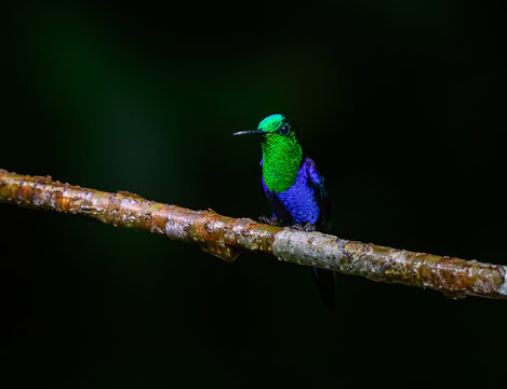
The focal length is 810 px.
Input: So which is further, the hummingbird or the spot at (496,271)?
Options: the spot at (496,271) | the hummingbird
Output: the hummingbird
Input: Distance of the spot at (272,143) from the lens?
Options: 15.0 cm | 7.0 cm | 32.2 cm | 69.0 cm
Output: 32.2 cm
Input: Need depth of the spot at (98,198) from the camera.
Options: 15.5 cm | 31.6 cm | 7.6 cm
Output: 31.6 cm
